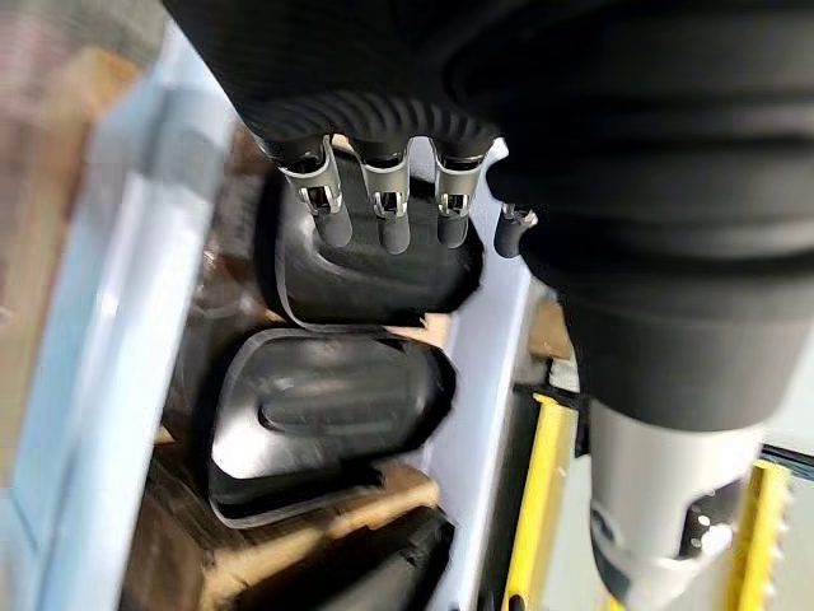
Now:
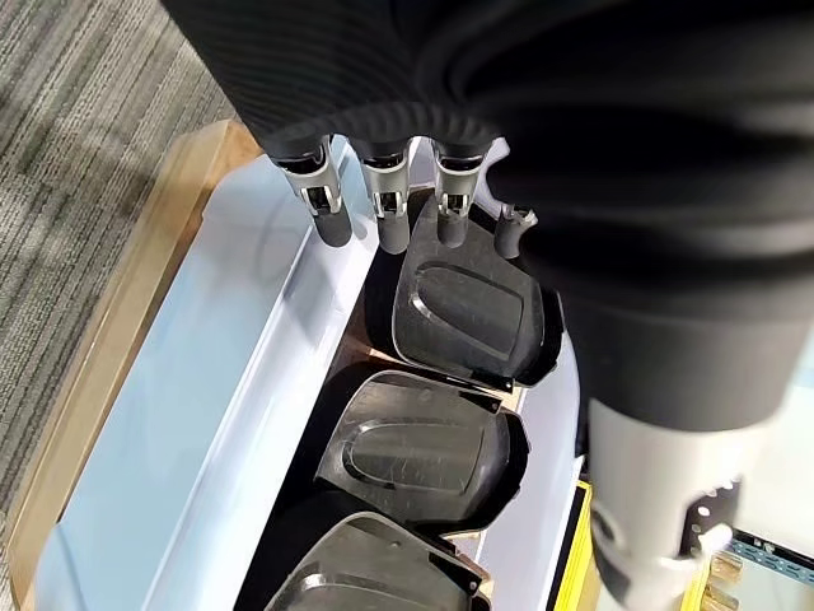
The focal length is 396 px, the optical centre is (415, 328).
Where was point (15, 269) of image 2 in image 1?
out of view
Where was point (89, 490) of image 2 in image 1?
[26, 452]
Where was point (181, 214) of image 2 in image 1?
[64, 160]
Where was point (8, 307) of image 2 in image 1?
out of view
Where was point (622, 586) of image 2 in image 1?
on the gripper
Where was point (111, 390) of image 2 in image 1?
[29, 354]
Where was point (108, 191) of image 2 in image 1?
out of view
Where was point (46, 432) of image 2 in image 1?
out of view
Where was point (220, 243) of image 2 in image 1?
[102, 189]
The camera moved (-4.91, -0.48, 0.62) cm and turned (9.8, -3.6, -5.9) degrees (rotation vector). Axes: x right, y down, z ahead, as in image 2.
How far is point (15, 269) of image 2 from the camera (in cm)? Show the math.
Match in image 1: out of view, so can't triangulate
Depth: about 44.0 cm
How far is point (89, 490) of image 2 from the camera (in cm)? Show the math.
Match in image 1: (26, 452)
Lens distortion: small
With the camera's turn undone = (26, 452) rotated by (-9.8, 3.6, 5.9) degrees = (37, 480)
Shift in x = 37 - 89 = -52 px
Pixels from centre = 37 - 415 = -378 px
Depth = (focal length * move right - pixels from centre * move ahead) / shift = (396 * (-4.91) - (-378) * 0.62) / (-52) = (-1944.36 - (-234.36)) / (-52) = -1710 / (-52) = 32.9 cm
